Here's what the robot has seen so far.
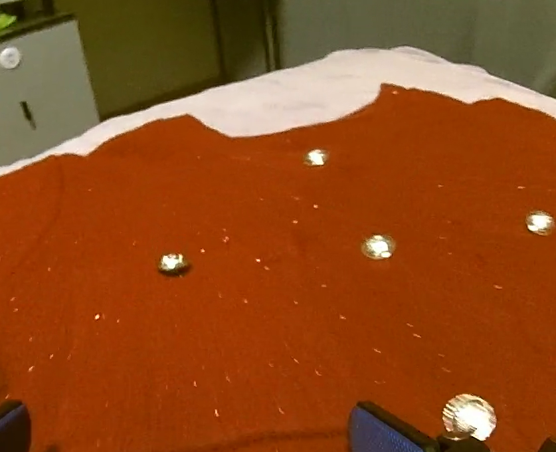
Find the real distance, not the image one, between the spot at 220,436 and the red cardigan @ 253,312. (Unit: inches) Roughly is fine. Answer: 3
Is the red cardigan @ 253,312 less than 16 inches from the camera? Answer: Yes.
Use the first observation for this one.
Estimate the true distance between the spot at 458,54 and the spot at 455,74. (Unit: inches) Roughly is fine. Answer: 30
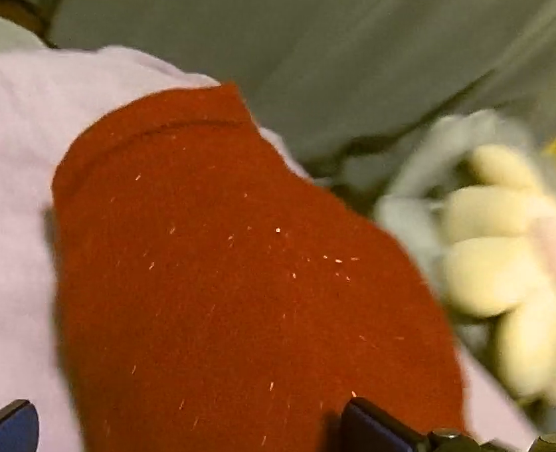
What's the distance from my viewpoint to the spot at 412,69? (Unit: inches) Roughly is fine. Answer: 41
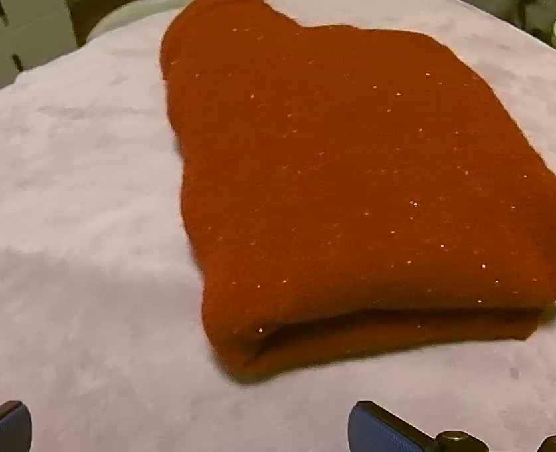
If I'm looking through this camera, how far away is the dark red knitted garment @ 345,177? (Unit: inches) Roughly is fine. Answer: 10
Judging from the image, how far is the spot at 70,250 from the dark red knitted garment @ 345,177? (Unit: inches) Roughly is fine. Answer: 7
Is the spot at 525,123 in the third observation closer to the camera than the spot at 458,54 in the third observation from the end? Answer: Yes.
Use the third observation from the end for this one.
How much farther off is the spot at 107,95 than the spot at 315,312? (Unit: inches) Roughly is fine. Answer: 57
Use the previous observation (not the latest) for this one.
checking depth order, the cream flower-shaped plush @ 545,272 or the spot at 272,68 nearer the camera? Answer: cream flower-shaped plush @ 545,272
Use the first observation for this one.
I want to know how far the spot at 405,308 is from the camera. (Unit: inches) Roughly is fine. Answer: 9
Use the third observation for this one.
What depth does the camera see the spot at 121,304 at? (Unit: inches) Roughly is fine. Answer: 11
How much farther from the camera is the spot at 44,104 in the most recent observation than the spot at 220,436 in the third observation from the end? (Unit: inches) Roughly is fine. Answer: 10
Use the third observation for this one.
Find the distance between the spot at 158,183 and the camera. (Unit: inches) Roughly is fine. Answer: 13
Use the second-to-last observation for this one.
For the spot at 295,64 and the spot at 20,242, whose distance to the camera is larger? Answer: spot at 295,64
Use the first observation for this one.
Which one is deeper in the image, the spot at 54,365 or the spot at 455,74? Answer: spot at 455,74
